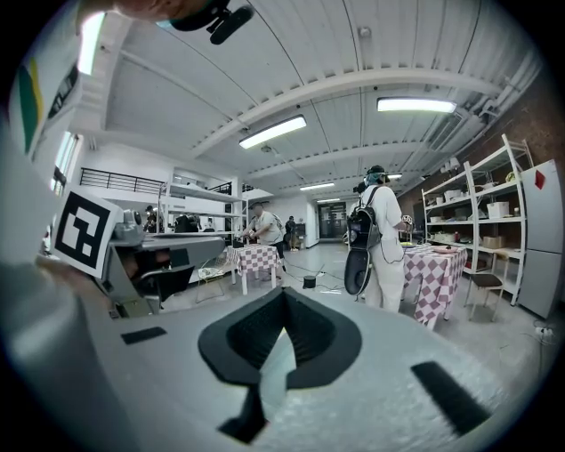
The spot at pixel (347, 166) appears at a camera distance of 379 cm.
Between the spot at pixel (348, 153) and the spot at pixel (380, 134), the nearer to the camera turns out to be the spot at pixel (380, 134).
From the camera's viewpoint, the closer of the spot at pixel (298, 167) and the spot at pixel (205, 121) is the spot at pixel (205, 121).
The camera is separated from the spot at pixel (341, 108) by 166 cm.
